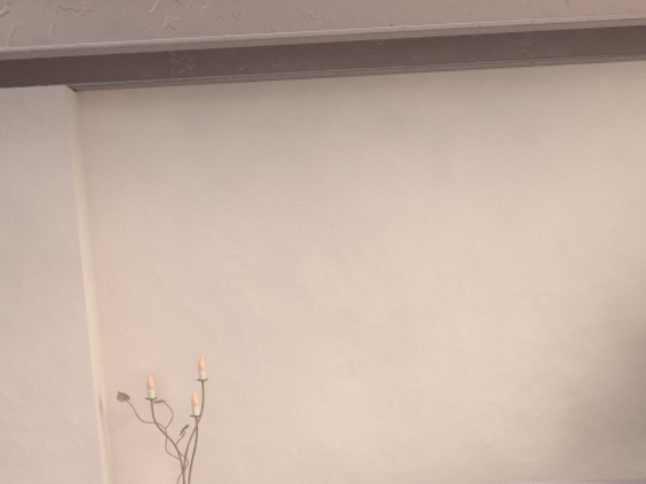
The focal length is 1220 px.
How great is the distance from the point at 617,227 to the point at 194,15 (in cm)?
166

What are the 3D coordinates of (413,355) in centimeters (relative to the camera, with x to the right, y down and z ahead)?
(33, 40, 441)

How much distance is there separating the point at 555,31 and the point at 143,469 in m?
2.11

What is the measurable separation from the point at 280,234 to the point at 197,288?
353mm

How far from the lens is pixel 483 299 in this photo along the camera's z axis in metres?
4.41

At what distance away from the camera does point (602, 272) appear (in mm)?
4404

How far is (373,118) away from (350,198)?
0.28 m

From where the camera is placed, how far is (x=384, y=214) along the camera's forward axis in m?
4.43

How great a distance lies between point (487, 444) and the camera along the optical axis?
14.4ft

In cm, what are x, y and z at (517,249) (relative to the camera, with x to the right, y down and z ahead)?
(69, 3, 442)

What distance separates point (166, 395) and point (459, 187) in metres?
1.28

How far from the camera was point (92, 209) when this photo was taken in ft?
14.6

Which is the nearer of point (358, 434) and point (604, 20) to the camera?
point (604, 20)

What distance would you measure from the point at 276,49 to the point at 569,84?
3.33 feet

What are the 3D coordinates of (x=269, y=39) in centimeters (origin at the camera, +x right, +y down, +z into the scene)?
(-15, -56, 372)

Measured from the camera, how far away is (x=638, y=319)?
4396mm

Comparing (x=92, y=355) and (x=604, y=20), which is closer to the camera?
(x=604, y=20)

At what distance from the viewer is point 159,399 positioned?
4.35m

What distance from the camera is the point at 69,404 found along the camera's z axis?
426 cm

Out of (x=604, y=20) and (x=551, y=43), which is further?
(x=551, y=43)

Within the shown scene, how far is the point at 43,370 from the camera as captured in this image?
4260 millimetres
